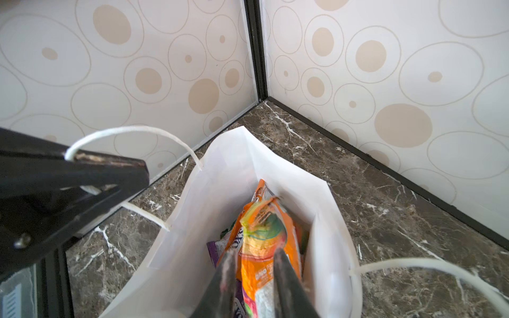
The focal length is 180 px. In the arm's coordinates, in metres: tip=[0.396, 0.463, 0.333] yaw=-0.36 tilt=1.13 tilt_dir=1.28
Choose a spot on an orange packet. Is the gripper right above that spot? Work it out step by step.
Orange packet: at (266, 221)
Spot straight below the gripper: (268, 280)
Offset right in the image: about -0.001 m
Offset up in the image: about 0.055 m
Image right, in the arm's axes = (cos(yaw), sin(yaw)) = (cos(-0.36), sin(-0.36)) = (0.936, -0.352)
Image up, in the arm's axes = (-sin(yaw), cos(yaw)) = (0.352, 0.936)
Move = offset right * image right + offset up * image up = -0.001 * (0.936, -0.352) + 0.055 * (0.352, 0.936) = (0.018, 0.052) m
Goal = tip + move = (0.396, 0.463) + (0.018, 0.052) = (0.414, 0.515) m
Length of the move = sqrt(0.018^2 + 0.052^2) = 0.055 m
Lined up (within 0.02 m)? 0.055 >= 0.02, so no
